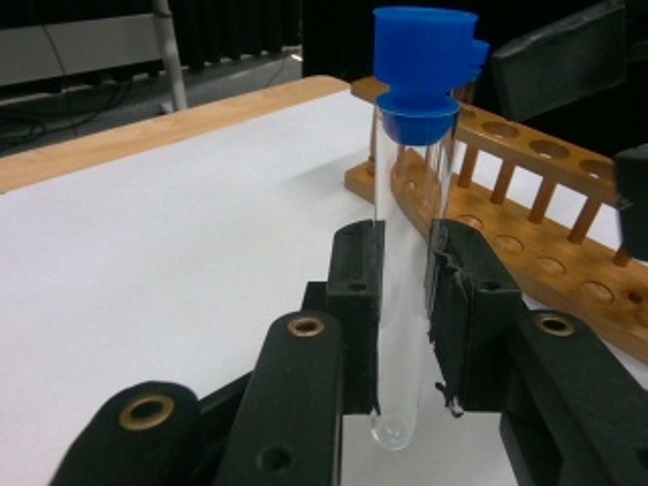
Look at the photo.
### Which of these two is further from the camera: the spot at pixel (177,213), the spot at pixel (525,134)?
(A) the spot at pixel (525,134)
(B) the spot at pixel (177,213)
B

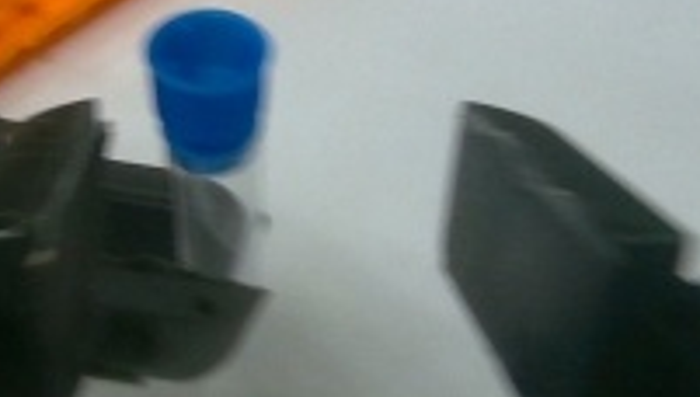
### Which of these two is further from the camera: the spot at pixel (680,148), the tube at (210,78)?
(A) the tube at (210,78)
(B) the spot at pixel (680,148)
B

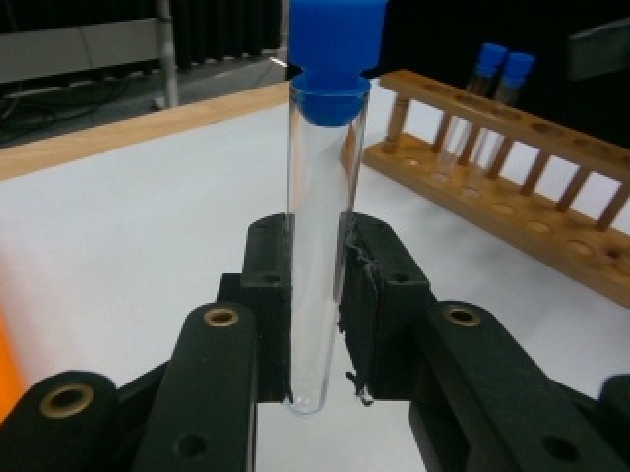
### Which of these two is further from the camera: the blue-capped tube at (321,225), the spot at pixel (564,105)?
(A) the spot at pixel (564,105)
(B) the blue-capped tube at (321,225)
A

